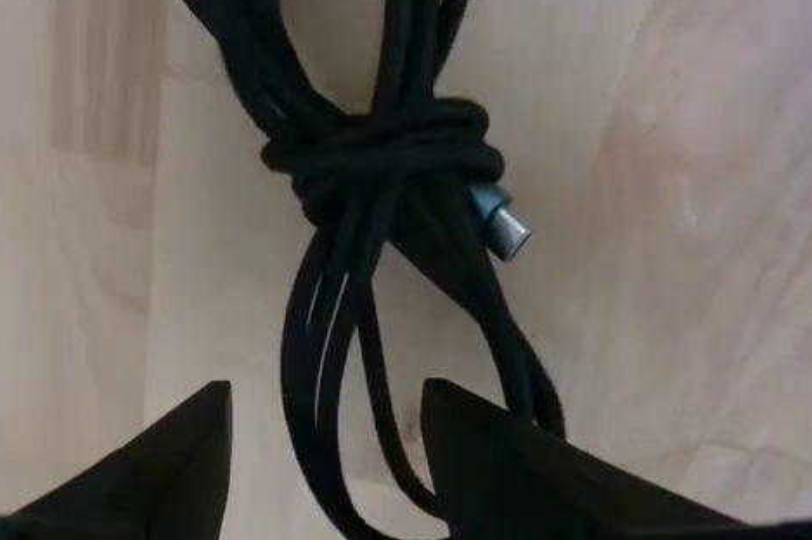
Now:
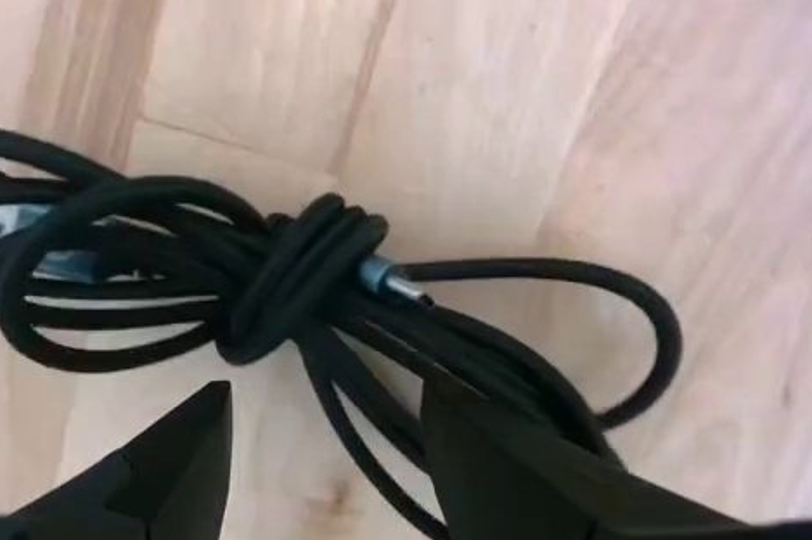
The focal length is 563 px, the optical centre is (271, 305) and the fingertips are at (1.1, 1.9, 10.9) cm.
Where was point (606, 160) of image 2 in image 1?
[681, 38]
